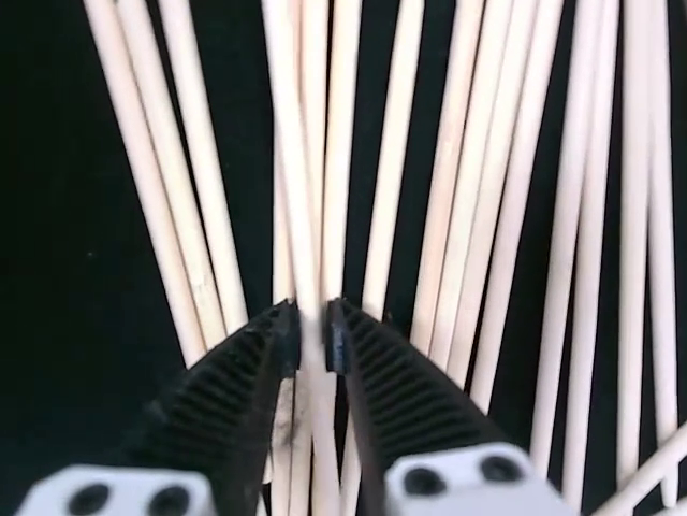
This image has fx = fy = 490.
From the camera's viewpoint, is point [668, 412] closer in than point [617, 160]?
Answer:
No
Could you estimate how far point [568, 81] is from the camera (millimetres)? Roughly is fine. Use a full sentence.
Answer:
The distance from the camera to point [568, 81] is 118 mm.
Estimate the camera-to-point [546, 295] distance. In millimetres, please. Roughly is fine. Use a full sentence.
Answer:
The z-distance from the camera to point [546, 295] is 134 mm.
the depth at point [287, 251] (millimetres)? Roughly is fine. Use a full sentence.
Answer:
Relative to the camera, point [287, 251] sits at a depth of 126 mm.
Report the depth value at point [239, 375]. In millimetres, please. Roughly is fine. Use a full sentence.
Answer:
The distance from the camera to point [239, 375] is 102 mm.
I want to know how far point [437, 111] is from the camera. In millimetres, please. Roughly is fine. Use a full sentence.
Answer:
Point [437, 111] is at a depth of 118 mm.
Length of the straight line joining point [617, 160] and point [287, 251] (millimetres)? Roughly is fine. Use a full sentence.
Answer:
Measured point to point, point [617, 160] and point [287, 251] are 88 mm apart.
